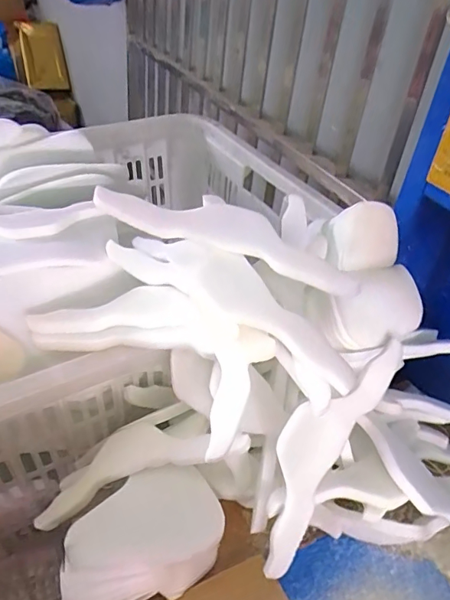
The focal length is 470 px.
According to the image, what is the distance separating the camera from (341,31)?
2.410 feet

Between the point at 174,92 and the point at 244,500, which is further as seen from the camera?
the point at 174,92

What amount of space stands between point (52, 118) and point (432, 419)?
1.726 m

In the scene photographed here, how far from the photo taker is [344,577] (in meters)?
0.459

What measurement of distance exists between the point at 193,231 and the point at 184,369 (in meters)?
0.138

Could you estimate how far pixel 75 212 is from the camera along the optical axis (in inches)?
22.66

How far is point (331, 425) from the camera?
16.76 inches

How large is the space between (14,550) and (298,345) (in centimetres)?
55.8

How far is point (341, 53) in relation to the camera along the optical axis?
2.489 ft

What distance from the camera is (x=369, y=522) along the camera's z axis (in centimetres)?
45.7

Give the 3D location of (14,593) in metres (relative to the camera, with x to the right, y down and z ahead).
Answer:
(-0.374, 0.520, 0.840)

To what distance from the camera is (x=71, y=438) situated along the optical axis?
1.831 ft

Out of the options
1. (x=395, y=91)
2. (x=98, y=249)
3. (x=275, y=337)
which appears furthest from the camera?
(x=395, y=91)

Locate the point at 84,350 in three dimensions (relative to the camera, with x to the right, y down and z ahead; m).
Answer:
(-0.140, 0.050, 0.472)

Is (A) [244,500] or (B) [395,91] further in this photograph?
(B) [395,91]

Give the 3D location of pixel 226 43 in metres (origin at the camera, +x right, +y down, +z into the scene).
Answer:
(0.003, -0.573, 1.057)

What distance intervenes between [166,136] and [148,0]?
460 mm

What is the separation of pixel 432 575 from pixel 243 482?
20.7 cm

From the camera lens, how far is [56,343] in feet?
1.555

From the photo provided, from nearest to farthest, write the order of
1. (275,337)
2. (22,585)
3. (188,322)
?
(275,337), (188,322), (22,585)

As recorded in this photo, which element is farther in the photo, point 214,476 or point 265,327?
point 214,476

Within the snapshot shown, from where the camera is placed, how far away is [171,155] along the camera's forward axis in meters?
0.959

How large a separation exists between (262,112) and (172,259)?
569 millimetres
